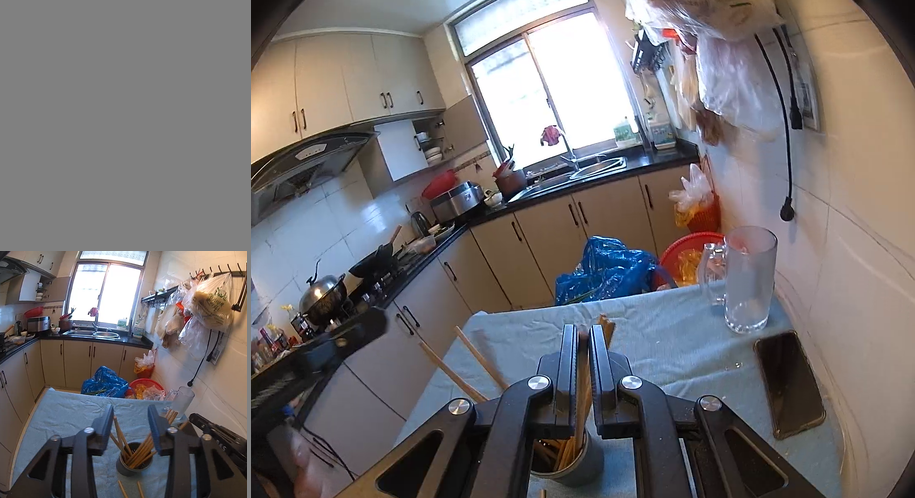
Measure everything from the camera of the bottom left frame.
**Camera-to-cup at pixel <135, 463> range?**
232mm

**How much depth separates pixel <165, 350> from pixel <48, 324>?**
191mm

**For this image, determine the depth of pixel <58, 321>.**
1392mm

